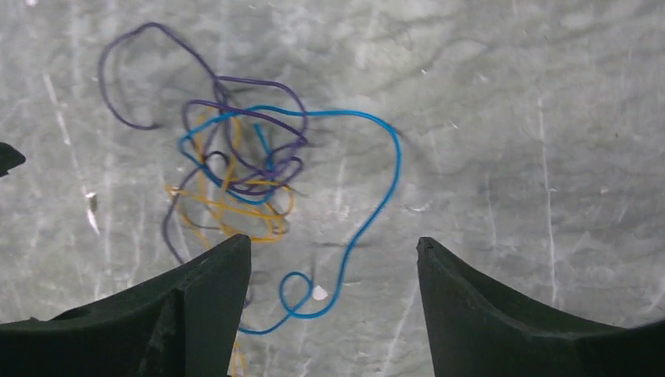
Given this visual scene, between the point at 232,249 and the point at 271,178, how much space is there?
87mm

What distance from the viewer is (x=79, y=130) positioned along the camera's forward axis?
10.19 inches

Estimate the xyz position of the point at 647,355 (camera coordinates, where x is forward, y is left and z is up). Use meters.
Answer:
(0.037, -0.031, -0.017)

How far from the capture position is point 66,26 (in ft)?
0.78

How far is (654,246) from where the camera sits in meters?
0.14

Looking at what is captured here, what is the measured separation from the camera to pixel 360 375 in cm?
22.4

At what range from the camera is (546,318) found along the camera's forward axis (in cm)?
6.9

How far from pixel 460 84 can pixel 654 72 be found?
2.58 inches

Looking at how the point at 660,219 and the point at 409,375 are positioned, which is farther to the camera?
the point at 409,375

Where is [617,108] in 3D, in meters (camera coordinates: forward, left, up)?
(0.138, -0.104, 0.029)

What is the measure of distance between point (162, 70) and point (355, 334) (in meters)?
0.18

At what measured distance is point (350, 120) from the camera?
18.1 cm

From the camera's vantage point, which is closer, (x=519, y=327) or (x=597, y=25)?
(x=519, y=327)

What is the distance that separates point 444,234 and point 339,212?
5.2cm

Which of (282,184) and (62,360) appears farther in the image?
(282,184)

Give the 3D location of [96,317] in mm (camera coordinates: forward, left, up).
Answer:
(70, 42, -23)

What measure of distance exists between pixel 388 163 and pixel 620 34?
0.10 meters

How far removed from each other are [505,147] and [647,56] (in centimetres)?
5.5

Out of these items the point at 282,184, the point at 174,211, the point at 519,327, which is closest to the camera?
the point at 519,327

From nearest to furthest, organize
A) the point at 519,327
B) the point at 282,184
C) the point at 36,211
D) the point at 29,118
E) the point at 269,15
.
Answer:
the point at 519,327
the point at 269,15
the point at 282,184
the point at 29,118
the point at 36,211

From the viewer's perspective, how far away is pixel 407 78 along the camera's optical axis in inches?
6.51

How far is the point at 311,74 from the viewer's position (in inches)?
7.18

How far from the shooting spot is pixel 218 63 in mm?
201
